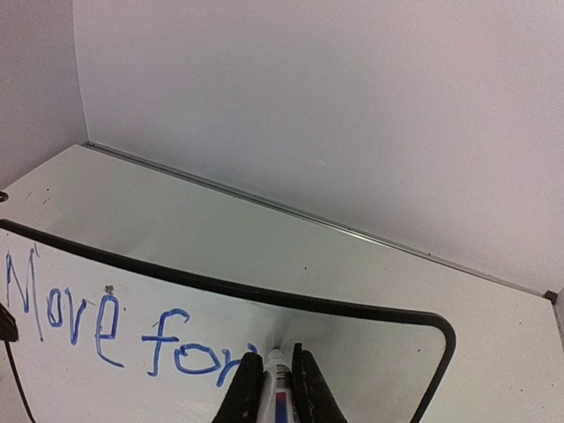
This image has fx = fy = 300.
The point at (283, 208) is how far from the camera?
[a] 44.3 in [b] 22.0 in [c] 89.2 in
b
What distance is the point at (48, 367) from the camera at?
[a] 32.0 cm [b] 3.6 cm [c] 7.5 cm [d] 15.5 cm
d
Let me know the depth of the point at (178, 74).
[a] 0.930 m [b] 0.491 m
b
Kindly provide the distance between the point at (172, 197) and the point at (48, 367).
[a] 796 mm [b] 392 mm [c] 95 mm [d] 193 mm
b
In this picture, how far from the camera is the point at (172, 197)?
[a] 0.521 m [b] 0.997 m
a
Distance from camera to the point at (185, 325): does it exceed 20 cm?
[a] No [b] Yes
a
